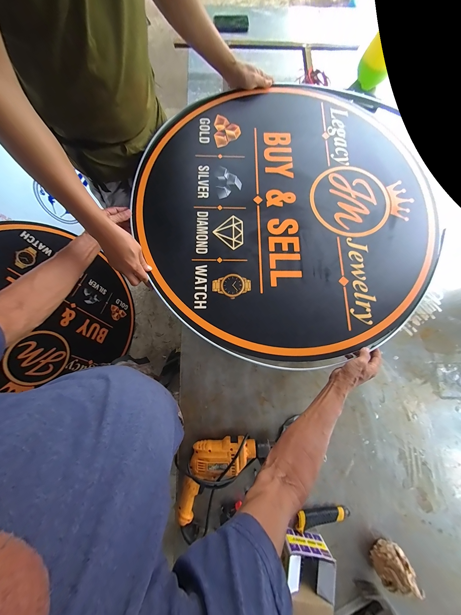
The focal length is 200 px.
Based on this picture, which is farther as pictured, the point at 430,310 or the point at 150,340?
the point at 150,340

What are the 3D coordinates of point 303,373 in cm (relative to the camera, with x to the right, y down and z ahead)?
(23.6, 21.5, 65.7)

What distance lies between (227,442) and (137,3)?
1.02m

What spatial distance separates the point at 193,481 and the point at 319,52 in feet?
5.37

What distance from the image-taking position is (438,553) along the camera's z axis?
1.881 ft

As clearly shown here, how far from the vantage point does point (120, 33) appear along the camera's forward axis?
416mm

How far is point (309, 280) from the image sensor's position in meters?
0.54

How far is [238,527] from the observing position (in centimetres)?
23.9

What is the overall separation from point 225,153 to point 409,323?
82.8 cm

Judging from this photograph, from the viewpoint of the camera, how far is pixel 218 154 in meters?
0.62

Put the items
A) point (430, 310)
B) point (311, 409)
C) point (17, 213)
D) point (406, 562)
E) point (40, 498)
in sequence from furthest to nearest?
point (17, 213)
point (430, 310)
point (406, 562)
point (311, 409)
point (40, 498)

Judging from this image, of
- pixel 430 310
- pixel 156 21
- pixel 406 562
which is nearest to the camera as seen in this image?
pixel 406 562

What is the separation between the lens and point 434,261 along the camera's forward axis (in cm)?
56.7

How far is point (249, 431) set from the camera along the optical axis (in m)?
0.62

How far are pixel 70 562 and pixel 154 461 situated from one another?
0.503 feet

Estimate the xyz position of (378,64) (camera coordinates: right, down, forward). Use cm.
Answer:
(61.3, -100.8, 83.8)

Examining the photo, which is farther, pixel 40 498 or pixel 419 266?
pixel 419 266

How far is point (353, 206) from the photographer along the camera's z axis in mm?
593

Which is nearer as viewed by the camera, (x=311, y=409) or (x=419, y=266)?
(x=311, y=409)

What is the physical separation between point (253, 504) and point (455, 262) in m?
0.98

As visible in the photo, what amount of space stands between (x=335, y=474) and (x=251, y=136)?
41.62 inches

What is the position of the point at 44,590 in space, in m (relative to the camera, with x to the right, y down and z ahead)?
(-0.064, 0.097, 0.069)

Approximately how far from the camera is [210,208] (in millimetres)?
585
